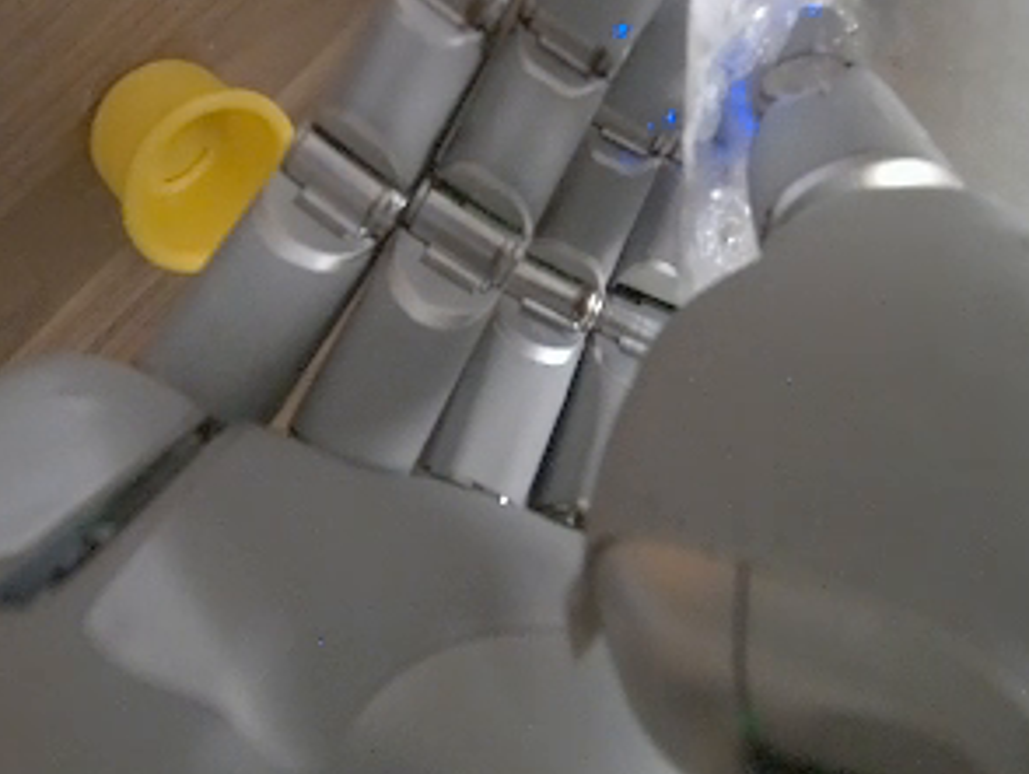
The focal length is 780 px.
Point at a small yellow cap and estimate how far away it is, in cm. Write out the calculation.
Pixel: (148, 155)
Edge pixels: (123, 223), (225, 85)
Span in the image = sqrt((225 - 123)**2 + (223 - 85)**2) = 172 px
Physical span ~ 4.4 cm
Depth = focal length * physical span / span in the image = 780 * 4.4 / 172 = 20.0 cm
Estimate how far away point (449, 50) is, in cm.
9.7
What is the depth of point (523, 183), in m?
0.101
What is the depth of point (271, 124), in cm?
23.0
